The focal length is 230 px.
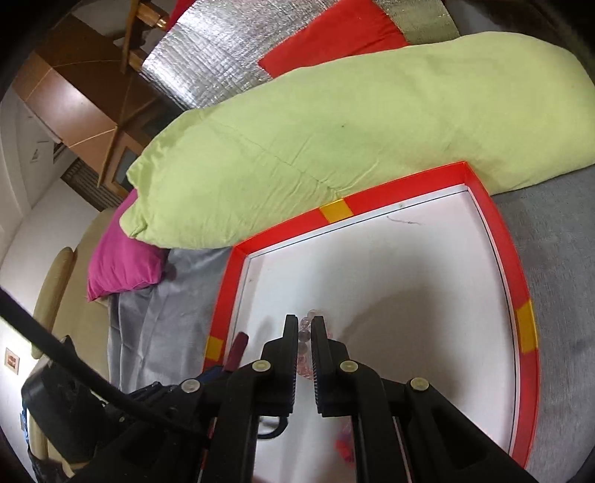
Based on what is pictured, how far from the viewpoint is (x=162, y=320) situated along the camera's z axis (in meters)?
0.427

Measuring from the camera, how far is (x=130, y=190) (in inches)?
31.90

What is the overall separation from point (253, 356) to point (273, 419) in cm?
6.7

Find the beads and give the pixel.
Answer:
(305, 327)

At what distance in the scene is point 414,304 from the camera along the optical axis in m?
0.139

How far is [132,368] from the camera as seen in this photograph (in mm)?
435

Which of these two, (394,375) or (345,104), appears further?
(345,104)

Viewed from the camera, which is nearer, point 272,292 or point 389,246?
point 389,246

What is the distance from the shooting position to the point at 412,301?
0.463 ft

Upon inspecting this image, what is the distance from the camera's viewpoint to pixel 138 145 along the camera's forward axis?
1.943 ft

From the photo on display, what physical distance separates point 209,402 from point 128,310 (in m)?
0.660

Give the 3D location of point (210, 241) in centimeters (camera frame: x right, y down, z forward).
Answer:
(-12.7, -2.9, 30.1)

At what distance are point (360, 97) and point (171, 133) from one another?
1.260ft

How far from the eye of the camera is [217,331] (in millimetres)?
231

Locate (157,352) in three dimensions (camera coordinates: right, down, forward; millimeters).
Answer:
(-290, 182, 368)

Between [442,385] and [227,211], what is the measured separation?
0.255 m

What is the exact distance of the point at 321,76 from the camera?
0.155 m
